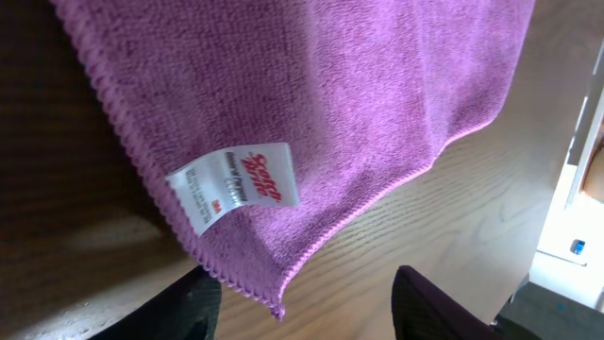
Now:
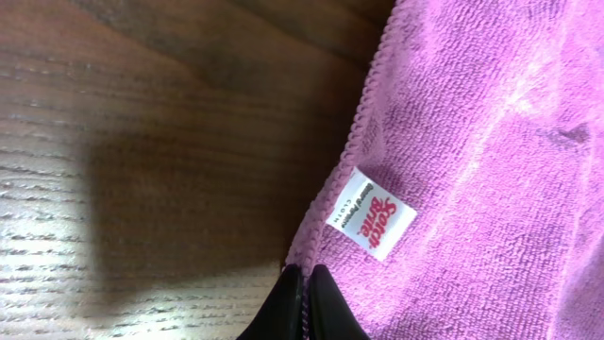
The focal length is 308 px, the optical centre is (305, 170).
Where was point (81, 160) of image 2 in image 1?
out of view
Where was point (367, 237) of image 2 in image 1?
moved
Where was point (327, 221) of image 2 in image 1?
moved
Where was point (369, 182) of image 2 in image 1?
moved
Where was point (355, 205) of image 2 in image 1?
moved
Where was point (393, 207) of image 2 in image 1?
moved
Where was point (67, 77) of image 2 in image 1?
out of view
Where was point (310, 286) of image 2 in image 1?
on the gripper
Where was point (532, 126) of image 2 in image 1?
out of view
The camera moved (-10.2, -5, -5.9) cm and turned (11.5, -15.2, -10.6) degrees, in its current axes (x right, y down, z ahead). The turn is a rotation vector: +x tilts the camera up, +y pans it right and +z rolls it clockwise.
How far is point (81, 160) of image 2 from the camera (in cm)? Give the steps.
Same point in image 1: out of view, so can't triangulate
Depth ≈ 7.5 cm
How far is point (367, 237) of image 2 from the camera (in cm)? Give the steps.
Same point in image 1: it moved, so can't triangulate
Depth ≈ 10.5 cm
